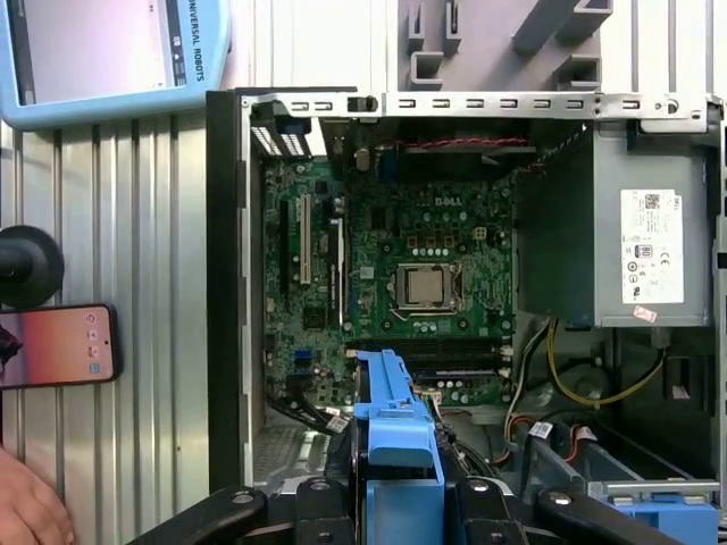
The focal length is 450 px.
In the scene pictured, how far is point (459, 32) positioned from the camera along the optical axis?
43.1cm

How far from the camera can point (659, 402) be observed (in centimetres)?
38.0

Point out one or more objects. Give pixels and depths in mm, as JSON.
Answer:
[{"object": "phone", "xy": [58, 344], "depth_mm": 442}, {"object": "tablet", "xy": [113, 57], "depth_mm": 429}]

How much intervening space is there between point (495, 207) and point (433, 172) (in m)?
0.11

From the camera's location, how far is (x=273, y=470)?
1.110ft

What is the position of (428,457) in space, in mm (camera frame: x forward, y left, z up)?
(125, -18, -50)

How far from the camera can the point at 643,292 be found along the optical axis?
1.000ft

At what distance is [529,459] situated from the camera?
38.4 centimetres

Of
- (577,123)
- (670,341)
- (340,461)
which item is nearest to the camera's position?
(340,461)

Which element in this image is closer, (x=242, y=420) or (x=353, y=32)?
(x=242, y=420)

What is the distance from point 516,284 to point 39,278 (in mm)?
481

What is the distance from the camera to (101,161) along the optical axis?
458 mm

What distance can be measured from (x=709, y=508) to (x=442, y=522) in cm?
28.6

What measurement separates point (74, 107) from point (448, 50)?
370mm

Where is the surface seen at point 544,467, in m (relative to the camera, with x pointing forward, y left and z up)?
(0.366, -0.149, -0.156)

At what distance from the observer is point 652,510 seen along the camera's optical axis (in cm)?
29.3

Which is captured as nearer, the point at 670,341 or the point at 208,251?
the point at 208,251

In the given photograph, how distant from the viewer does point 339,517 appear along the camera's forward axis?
0.321ft
